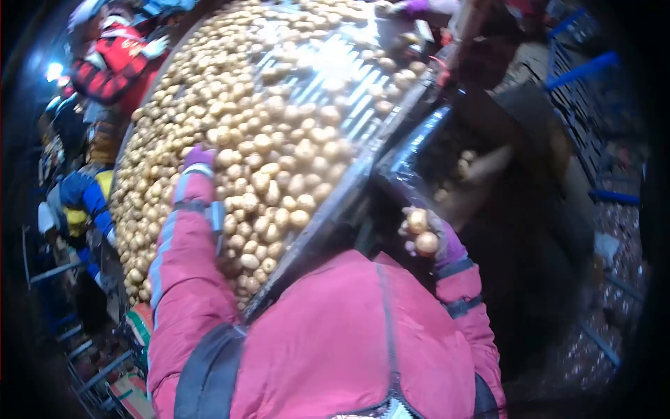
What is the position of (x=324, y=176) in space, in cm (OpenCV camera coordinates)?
(-1.2, -8.7, 52.6)

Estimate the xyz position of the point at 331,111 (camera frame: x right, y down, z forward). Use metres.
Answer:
(0.004, -0.259, 0.511)

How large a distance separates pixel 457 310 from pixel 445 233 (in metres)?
0.16

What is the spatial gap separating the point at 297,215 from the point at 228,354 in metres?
0.39

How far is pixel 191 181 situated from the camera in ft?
1.25

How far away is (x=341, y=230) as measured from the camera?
134.2 cm

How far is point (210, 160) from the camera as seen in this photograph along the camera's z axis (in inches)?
17.87

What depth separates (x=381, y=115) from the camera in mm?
504

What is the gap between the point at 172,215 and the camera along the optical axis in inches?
12.46

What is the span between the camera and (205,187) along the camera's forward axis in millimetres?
400

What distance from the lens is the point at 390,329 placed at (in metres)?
0.20

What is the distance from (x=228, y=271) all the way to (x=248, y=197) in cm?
22.7

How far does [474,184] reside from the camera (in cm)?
58.6

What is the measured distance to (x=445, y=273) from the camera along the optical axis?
0.36m

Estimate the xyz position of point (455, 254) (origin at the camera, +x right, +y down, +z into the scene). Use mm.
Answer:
(243, 82, 358)
